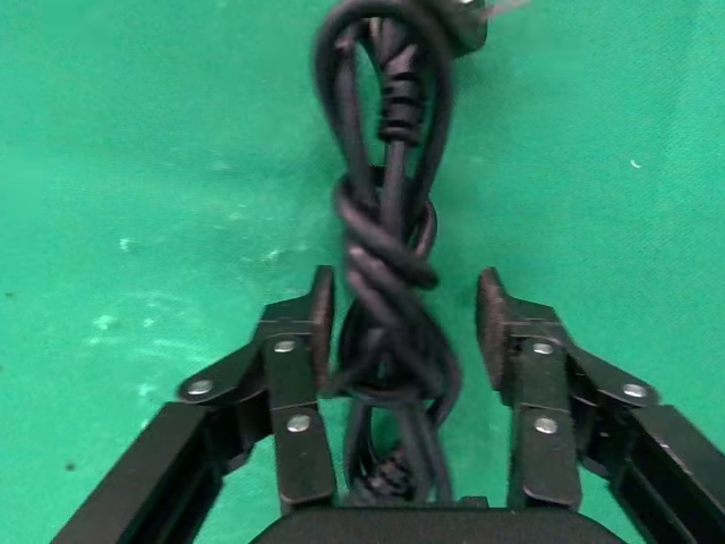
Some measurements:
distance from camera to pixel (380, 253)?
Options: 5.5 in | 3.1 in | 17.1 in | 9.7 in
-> 5.5 in
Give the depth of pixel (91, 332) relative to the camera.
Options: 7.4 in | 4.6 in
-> 7.4 in
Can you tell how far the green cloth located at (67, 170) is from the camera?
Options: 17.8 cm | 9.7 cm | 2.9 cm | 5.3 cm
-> 17.8 cm
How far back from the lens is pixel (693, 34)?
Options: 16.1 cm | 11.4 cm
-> 16.1 cm
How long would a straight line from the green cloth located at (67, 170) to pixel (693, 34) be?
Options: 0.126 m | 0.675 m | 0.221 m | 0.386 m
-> 0.221 m
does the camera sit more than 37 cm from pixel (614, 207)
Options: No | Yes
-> No
